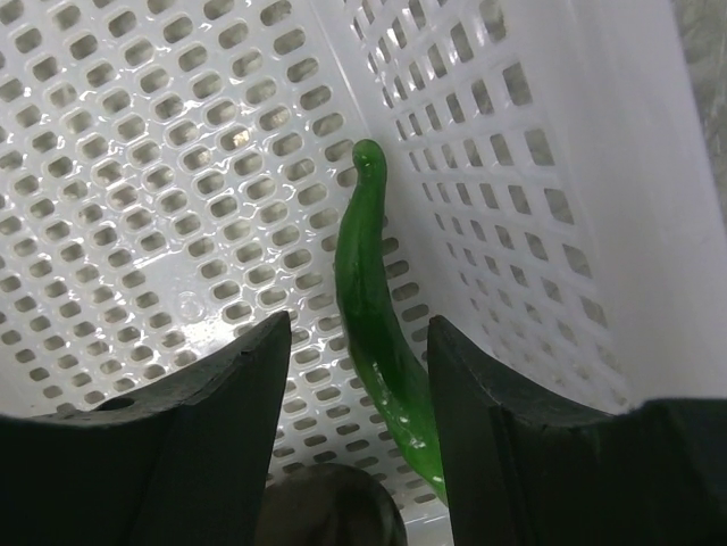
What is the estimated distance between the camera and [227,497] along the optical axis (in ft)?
0.299

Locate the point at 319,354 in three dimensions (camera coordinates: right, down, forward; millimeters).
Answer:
(-21, 34, 180)

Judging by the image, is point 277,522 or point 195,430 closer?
point 195,430

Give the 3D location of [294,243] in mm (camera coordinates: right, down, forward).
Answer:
(-29, -10, 166)

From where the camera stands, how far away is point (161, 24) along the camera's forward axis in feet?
0.476

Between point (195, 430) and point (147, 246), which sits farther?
point (147, 246)

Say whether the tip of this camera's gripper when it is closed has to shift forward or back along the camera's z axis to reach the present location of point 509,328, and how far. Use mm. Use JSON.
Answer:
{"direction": "back", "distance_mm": 19}

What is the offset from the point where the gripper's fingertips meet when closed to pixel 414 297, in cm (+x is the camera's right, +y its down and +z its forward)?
(2.1, -0.8, 2.2)

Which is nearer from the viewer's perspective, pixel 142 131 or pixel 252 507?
pixel 252 507

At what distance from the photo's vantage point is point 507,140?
0.081m

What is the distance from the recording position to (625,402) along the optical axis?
0.086 metres

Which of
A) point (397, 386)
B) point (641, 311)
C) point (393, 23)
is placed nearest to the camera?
point (641, 311)

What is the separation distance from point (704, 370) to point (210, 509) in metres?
0.087

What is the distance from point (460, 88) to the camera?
0.089 m

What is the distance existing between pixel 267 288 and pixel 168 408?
101 mm

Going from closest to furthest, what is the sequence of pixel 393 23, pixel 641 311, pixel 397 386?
pixel 641 311
pixel 393 23
pixel 397 386

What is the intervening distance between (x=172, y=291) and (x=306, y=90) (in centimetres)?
9.2

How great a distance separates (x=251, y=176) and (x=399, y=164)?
0.053m

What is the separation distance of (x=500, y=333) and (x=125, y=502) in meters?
0.111

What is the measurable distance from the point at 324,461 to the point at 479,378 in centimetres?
12.8

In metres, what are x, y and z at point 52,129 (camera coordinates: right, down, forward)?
(-0.114, -0.050, 0.157)

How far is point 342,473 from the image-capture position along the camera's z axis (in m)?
0.178

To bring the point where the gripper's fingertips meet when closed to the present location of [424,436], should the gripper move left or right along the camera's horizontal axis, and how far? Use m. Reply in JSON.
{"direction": "right", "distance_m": 0.024}

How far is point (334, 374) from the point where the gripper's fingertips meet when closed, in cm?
4.2

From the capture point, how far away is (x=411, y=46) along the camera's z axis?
0.101 m

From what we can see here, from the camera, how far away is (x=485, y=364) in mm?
100

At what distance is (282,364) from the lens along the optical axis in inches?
5.61
